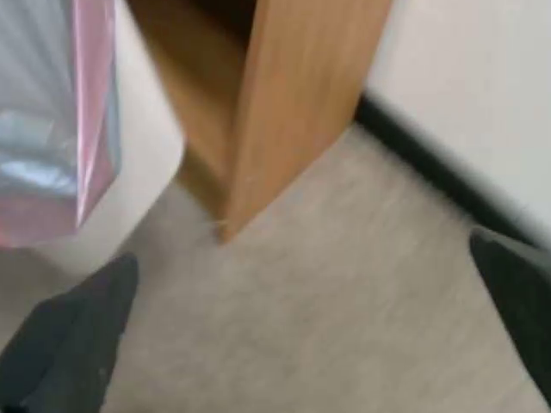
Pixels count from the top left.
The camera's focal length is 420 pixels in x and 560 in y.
sensor-to-spot at pixel x=131, y=348 distance ... 40.4 centimeters.
the spot at pixel x=145, y=251 camera distance ... 47.2 centimeters.
the spot at pixel x=520, y=18 camera distance ... 49.8 centimeters.
the spot at pixel x=525, y=16 camera depth ... 49.4 centimeters.
